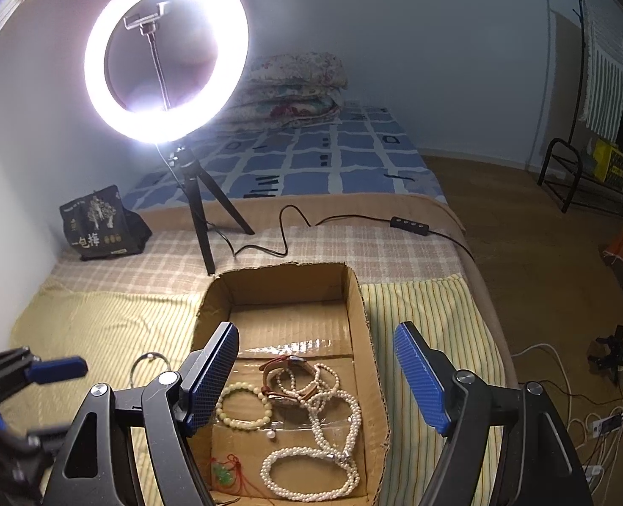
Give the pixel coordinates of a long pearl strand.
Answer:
(322,453)

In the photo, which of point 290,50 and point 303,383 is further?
point 290,50

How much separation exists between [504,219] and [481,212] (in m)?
0.131

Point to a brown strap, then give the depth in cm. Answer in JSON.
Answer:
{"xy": [284, 363], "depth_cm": 26.0}

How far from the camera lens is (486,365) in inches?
9.12

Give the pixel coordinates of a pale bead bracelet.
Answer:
(243, 405)

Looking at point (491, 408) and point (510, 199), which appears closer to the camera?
point (491, 408)

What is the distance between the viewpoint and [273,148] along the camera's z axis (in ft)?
2.731

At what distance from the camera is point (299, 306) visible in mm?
328

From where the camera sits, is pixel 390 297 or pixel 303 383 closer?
pixel 303 383

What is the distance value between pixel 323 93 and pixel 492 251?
90.6 cm

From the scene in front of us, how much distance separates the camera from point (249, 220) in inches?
19.52

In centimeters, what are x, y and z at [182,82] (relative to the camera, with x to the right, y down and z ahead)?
(-16.5, -21.8, 24.9)

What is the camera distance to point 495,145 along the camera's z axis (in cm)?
133.0

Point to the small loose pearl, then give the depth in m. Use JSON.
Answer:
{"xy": [273, 434], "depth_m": 0.208}

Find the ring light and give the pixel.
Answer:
[165,60]

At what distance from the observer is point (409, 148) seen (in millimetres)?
781

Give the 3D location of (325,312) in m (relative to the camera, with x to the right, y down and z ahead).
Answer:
(0.017, 0.073, 0.318)

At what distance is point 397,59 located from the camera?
109.9 centimetres

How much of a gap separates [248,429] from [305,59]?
1.097 m

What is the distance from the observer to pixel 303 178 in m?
0.640

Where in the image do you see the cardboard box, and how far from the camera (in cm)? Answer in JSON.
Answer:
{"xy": [360, 335], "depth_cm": 25.3}

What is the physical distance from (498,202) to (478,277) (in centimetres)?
105.5
